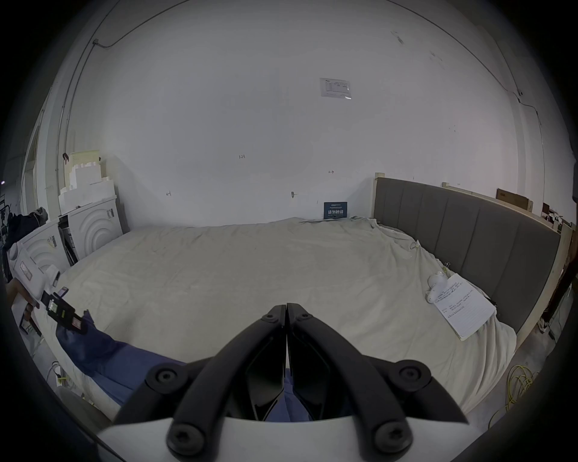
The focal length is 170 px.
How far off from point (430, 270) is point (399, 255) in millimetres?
154

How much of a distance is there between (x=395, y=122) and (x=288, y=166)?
3.115ft

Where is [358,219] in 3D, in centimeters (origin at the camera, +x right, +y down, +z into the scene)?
(47.9, -8.5, 112.7)

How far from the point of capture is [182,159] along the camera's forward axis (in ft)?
3.454

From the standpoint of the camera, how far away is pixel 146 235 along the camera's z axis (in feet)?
3.156

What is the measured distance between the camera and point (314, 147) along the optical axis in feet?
3.538

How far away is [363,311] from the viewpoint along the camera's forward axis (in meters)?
0.396

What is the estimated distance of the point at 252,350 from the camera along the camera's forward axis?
0.194ft

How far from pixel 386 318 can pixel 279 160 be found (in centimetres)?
107.4

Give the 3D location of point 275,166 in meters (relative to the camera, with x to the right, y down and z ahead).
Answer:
(-0.093, -0.444, 1.116)

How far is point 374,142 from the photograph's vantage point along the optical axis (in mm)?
1064

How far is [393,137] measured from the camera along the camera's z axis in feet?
3.425

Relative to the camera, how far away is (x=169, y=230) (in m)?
1.065

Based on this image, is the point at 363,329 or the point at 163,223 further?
the point at 163,223

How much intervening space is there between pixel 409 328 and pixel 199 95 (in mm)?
1679

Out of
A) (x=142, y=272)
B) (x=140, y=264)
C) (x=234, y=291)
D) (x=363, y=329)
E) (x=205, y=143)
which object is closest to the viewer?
(x=363, y=329)

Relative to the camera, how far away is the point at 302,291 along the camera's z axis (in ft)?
1.610

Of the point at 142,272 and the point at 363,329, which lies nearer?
the point at 363,329

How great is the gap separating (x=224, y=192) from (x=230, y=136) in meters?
0.403

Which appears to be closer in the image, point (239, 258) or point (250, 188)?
point (239, 258)

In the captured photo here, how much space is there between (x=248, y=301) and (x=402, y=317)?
43.0 centimetres

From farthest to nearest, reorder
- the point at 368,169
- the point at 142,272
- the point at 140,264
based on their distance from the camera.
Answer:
the point at 368,169 > the point at 140,264 > the point at 142,272

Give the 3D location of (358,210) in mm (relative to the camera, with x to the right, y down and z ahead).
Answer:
(532, -161, 1242)
